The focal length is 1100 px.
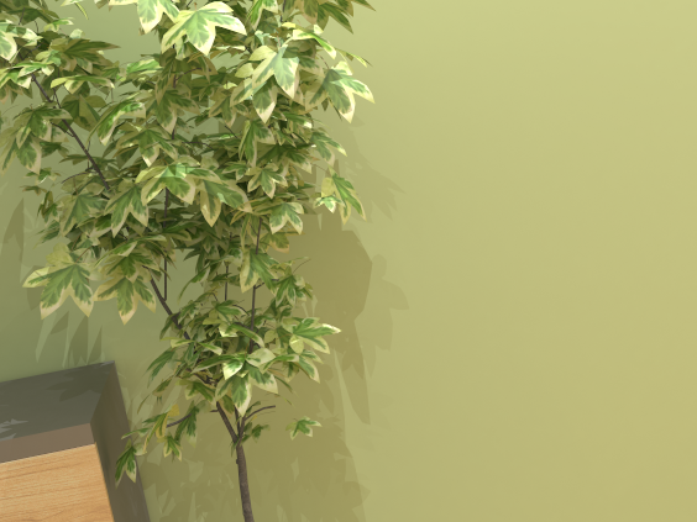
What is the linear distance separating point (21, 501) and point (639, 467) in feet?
4.94

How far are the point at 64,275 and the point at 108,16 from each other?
662mm

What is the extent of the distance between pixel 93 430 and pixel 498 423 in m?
1.03

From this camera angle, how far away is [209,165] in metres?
2.07

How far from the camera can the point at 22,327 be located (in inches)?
99.9

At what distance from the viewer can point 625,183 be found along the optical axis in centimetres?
263

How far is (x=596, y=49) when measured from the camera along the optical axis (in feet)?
8.43

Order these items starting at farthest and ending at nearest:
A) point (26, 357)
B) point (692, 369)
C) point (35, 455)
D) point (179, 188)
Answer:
1. point (692, 369)
2. point (26, 357)
3. point (35, 455)
4. point (179, 188)

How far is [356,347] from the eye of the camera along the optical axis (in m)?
2.63

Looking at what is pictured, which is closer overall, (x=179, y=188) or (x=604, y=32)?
(x=179, y=188)

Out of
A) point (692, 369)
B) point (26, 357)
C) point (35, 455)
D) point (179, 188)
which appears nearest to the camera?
point (179, 188)

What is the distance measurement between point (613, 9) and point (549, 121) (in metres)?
0.30

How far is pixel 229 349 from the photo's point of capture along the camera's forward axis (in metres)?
2.23

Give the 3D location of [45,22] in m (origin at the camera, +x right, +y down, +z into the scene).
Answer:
(-0.65, -0.52, 2.43)

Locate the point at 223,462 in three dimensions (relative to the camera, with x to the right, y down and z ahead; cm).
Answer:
(-30, 48, 264)

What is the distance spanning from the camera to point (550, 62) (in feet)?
8.40

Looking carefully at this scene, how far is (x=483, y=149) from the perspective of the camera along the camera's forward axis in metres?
2.58

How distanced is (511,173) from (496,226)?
13 centimetres

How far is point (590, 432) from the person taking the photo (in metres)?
2.73

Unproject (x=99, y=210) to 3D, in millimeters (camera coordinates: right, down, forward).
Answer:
(-477, -98, 2161)

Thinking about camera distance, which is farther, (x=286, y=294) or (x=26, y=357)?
(x=26, y=357)

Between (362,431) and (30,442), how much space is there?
85 cm

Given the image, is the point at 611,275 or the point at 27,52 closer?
the point at 27,52
